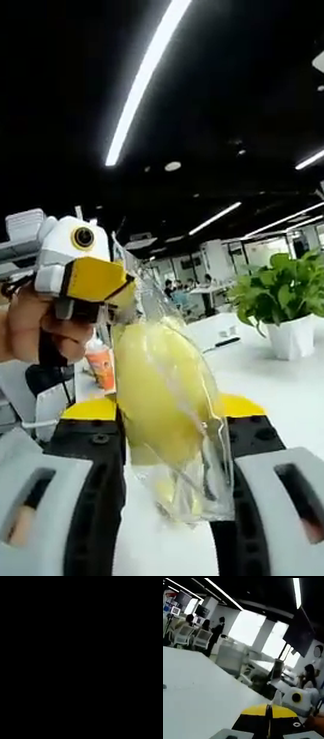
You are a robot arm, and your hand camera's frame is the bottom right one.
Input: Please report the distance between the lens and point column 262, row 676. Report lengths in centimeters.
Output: 232 centimeters.
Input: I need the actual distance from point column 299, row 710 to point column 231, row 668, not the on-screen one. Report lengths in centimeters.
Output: 153 centimeters.
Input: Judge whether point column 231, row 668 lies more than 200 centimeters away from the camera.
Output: No.
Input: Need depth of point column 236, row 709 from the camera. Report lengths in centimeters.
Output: 59 centimeters.
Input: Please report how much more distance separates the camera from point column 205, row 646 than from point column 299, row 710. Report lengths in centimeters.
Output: 301 centimeters.
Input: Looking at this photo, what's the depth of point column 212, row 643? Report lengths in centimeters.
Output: 357 centimeters.
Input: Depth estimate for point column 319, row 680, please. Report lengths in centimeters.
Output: 351 centimeters.
